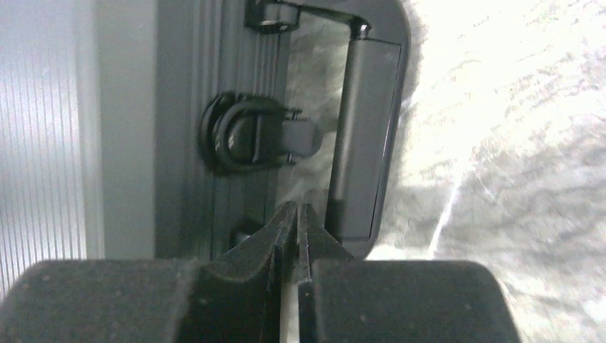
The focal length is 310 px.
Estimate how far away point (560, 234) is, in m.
0.13
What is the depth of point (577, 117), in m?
0.12
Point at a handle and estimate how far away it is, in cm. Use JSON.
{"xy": [375, 19], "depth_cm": 12.4}
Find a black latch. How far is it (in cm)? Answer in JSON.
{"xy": [255, 136], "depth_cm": 12.2}
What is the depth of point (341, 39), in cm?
15.5
